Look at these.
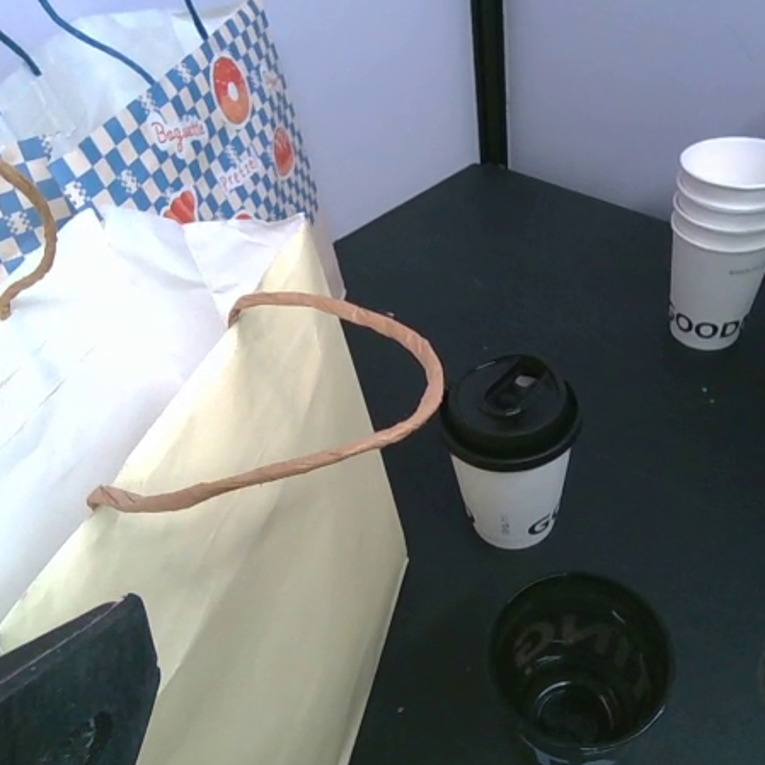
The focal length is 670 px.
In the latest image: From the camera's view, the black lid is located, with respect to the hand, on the right.
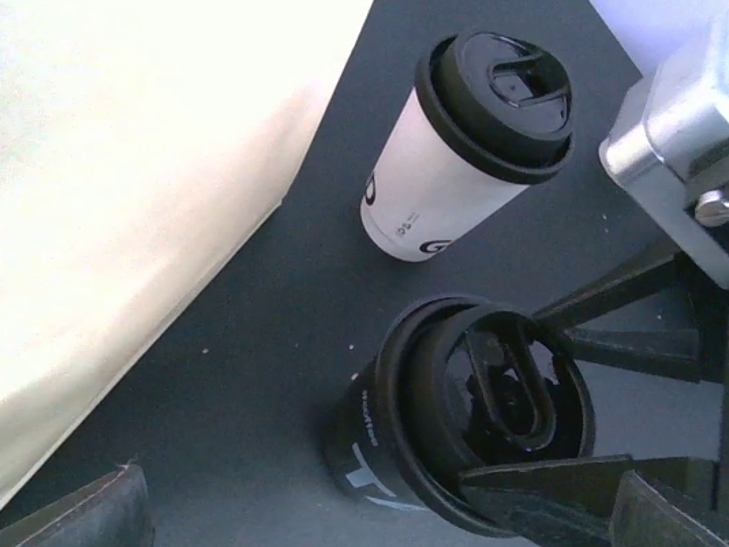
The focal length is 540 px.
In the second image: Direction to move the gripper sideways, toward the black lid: right.
